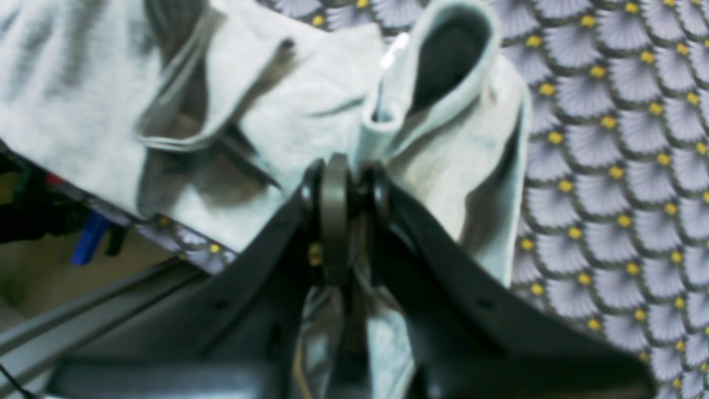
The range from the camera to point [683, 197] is 6.7 inches.
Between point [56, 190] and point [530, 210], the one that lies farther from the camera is point [56, 190].
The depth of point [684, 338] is 7.0 inches.
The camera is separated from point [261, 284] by 2.5 inches.
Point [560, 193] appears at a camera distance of 6.9 inches.
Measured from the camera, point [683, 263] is 6.8 inches away.
